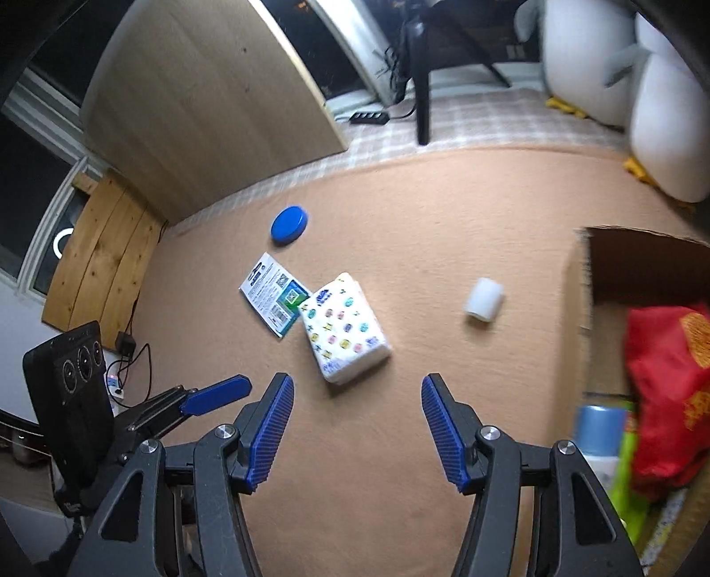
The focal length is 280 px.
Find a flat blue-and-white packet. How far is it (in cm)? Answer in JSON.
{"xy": [274, 294], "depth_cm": 28.4}
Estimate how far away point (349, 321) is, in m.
0.203
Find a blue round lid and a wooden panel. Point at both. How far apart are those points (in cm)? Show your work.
Blue round lid: pixel (289, 224), depth ~ 30.7 cm
Wooden panel: pixel (213, 102), depth ~ 28.2 cm
Difference in the image plane ~ 24.7 cm
Depth difference = 30.7 - 28.2 = 2.5 cm
Distance = sqrt(difference in the image plane**2 + depth difference**2) = sqrt(24.7**2 + 2.5**2) = 24.8 cm
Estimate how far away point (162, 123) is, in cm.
31.3
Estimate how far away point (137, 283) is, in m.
0.582
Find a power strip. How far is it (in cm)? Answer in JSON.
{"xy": [369, 117], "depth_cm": 33.5}
